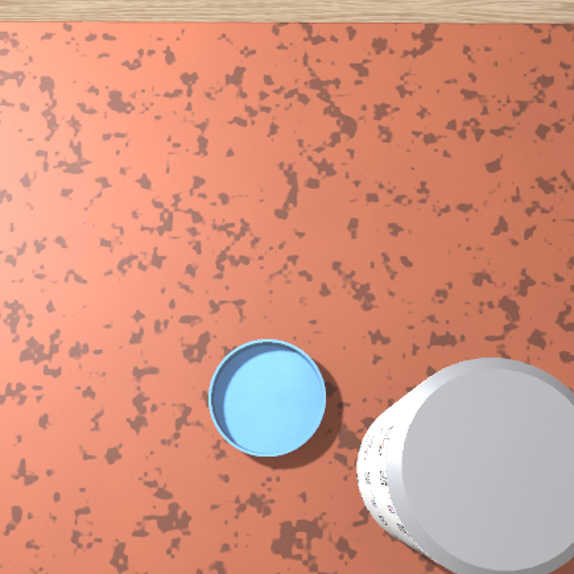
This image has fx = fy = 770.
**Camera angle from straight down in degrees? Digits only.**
14

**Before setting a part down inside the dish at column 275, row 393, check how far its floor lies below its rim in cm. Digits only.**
0.6

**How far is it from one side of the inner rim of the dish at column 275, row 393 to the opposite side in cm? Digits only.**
5.0

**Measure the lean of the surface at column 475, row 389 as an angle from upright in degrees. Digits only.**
90

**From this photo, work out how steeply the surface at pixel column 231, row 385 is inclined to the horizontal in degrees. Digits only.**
0

